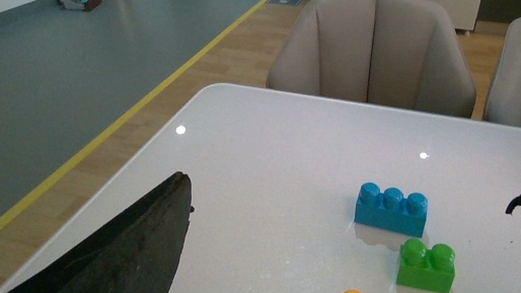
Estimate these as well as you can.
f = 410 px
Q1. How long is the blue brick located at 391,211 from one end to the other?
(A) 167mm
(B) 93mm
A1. B

